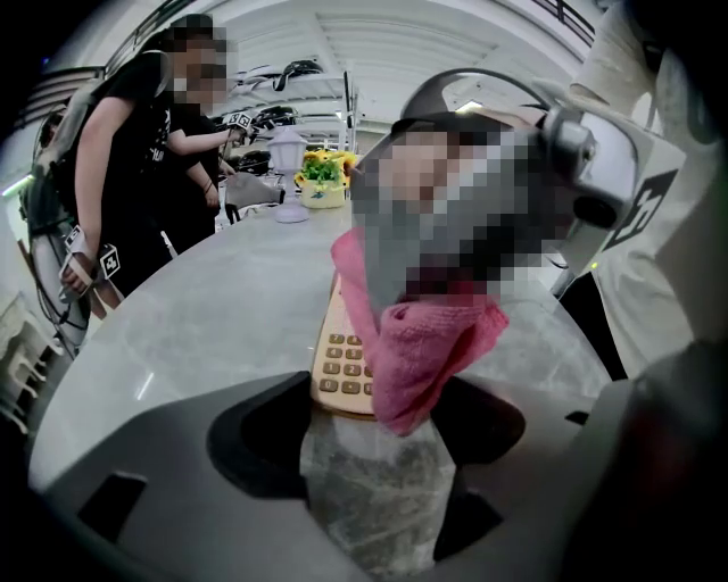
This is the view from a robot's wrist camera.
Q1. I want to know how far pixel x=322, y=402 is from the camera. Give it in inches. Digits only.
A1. 3.1

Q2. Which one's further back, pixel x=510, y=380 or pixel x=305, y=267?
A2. pixel x=305, y=267

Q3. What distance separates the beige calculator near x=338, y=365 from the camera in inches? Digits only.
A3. 3.8

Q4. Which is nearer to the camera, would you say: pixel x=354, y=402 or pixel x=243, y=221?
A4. pixel x=354, y=402

